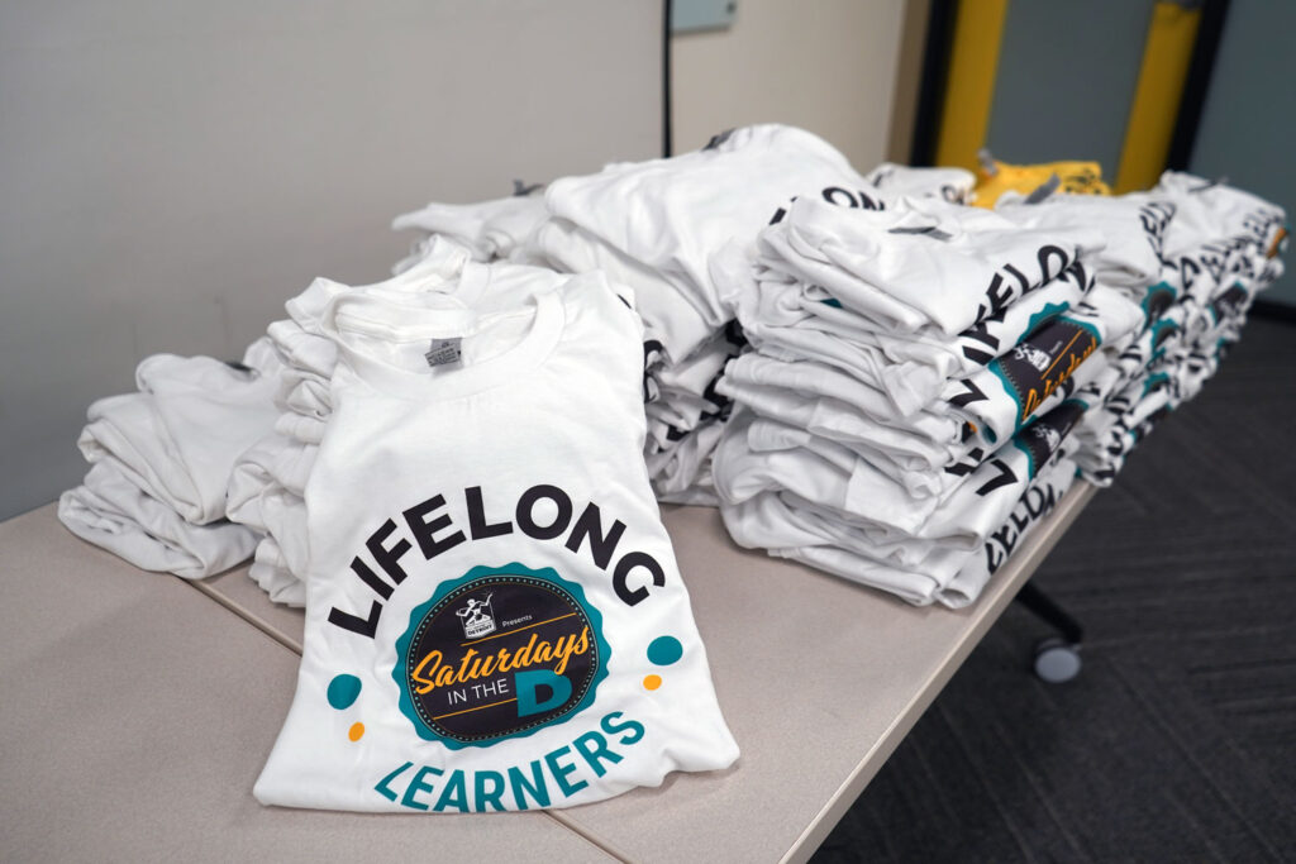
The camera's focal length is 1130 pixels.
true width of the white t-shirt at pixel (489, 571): 36.0cm
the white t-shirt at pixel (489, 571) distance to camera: 82.8cm
